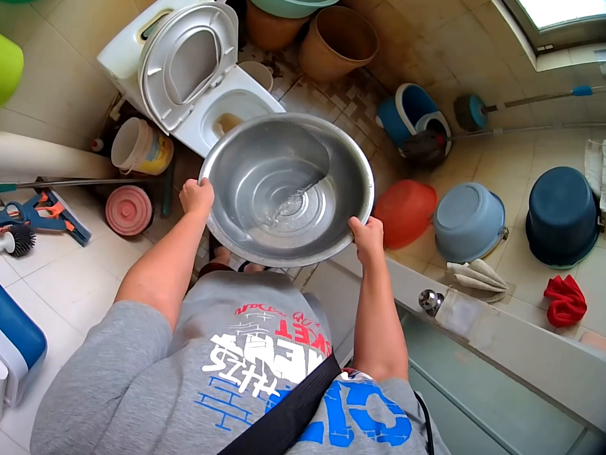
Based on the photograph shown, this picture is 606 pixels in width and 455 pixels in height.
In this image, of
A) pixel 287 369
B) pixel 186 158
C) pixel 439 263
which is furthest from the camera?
pixel 186 158

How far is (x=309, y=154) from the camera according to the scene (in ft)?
2.379

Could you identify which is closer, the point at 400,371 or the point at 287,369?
the point at 287,369

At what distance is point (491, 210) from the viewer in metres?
0.793

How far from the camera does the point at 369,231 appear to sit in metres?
0.552

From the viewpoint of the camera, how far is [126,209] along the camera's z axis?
909 mm

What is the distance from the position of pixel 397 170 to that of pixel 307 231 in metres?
1.157

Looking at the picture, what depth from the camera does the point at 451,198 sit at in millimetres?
932

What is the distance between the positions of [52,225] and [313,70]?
4.251 ft

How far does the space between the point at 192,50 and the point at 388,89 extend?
123.7 cm

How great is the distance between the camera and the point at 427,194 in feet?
3.982

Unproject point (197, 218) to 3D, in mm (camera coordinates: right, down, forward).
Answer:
(-210, -18, 499)

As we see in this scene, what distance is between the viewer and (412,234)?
120.2 cm

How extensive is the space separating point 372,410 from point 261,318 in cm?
21.2

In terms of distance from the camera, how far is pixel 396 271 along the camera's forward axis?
0.799 meters

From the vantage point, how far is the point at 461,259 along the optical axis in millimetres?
882

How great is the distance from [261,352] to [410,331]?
52.1 centimetres

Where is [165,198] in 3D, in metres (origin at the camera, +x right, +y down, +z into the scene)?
(-0.647, -0.138, 1.129)

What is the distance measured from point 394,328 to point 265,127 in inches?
22.61

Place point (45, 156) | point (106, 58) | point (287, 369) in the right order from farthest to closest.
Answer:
point (45, 156)
point (106, 58)
point (287, 369)

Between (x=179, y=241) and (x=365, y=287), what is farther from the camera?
(x=365, y=287)

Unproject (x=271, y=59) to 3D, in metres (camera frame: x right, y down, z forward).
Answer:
(-0.141, -0.911, 1.227)

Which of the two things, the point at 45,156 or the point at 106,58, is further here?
the point at 45,156
